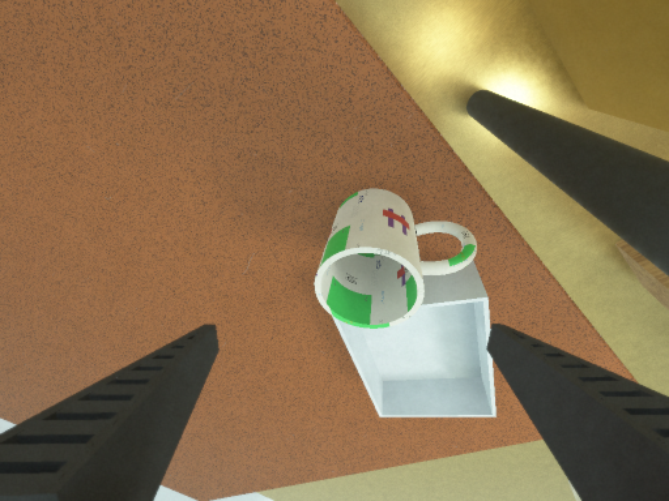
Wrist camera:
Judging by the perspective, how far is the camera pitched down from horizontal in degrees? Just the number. 54
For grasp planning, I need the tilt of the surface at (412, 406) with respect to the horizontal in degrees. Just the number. 90
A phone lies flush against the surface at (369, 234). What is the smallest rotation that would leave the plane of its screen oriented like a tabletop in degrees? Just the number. 90
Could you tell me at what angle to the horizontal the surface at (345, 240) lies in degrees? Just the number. 90
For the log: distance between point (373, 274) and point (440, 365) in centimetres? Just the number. 20.7
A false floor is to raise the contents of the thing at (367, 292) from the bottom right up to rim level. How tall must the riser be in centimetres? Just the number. 9.3
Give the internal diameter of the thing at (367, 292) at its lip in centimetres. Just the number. 6.9
